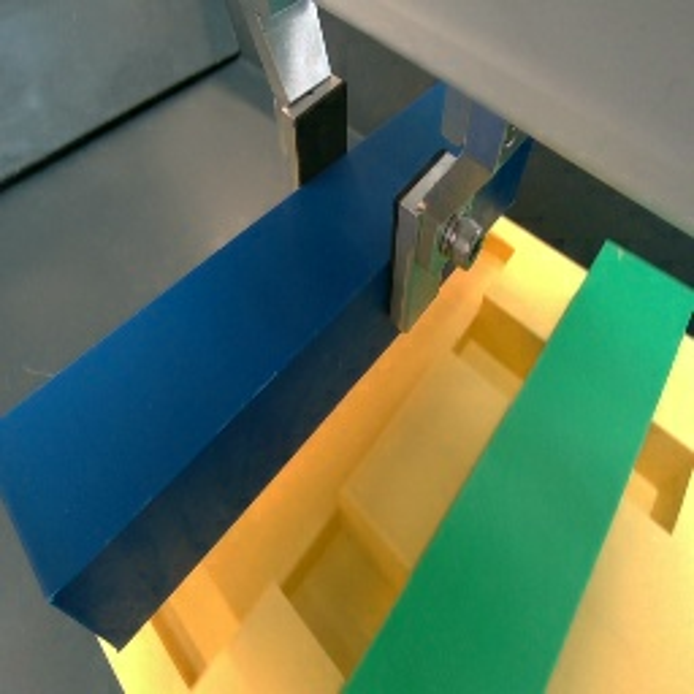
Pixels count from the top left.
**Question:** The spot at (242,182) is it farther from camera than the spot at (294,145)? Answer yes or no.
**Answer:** yes

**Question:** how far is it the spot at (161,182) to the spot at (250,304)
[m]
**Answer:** 0.263 m

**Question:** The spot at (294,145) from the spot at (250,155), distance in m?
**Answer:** 0.238 m

